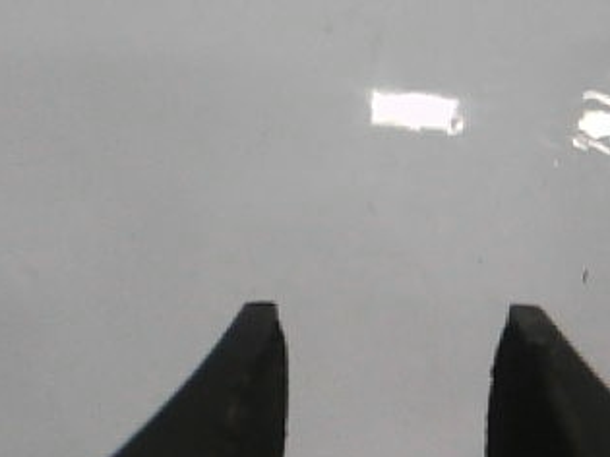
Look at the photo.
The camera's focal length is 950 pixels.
Q1. Find the distance between the surface at x=568, y=413 and the camera.
A: 2.3 inches B: 3.5 inches C: 1.5 inches
A1. B

Q2. Along the viewing direction, how far away is the surface at x=277, y=268?
A: 6.4 inches B: 10.8 inches C: 18.3 inches
A2. B

Q3. From where this photo was taken, how far away is the surface at x=161, y=30?
A: 17.3 inches B: 6.3 inches C: 10.5 inches
A3. C

Q4. How far away from the viewer does the surface at x=361, y=403 sit?
A: 6.0 inches B: 1.8 inches C: 3.3 inches D: 11.0 inches
A4. D

Q5. Which is closer: the surface at x=225, y=142, the surface at x=223, y=425?
A: the surface at x=225, y=142 B: the surface at x=223, y=425
A5. B

Q6. Checking: how far is the surface at x=595, y=246 from my camera right now?
A: 22.5 inches B: 47.4 inches C: 10.7 inches D: 5.1 inches
A6. C

Q7. Distance from the surface at x=161, y=30 to the surface at x=568, y=413?
A: 33.4 inches B: 68.4 inches C: 16.3 inches D: 7.9 inches
A7. D

